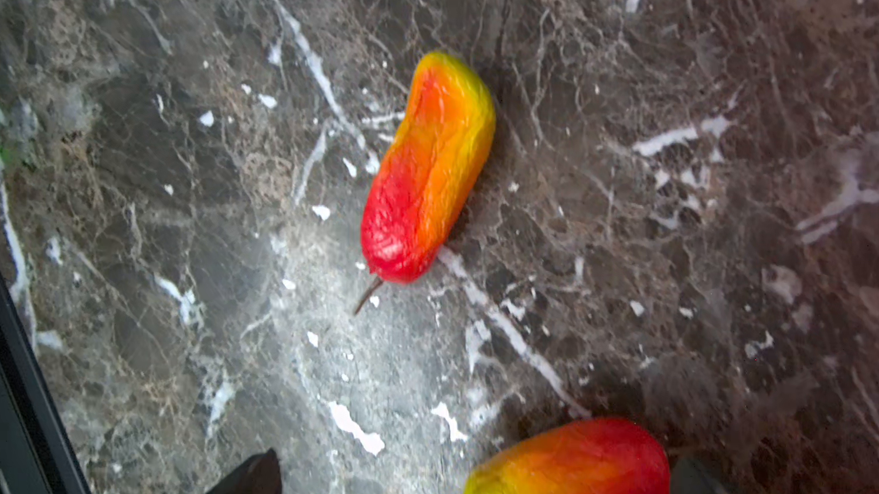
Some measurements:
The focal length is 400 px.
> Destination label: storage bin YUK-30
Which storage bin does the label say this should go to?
YUK-30
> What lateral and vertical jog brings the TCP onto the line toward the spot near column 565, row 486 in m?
Right 0.033 metres, then down 0.047 metres
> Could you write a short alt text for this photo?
Two red and yellow pepper-like objects on a dark marbled surface.
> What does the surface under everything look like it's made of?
Dark marble or a marble-look material
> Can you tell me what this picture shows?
It shows a brown-grey marbled surface with white veins, holding two elongated red, orange and yellow objects that look like peppers or fruit, one of them cut off by the bottom edge.
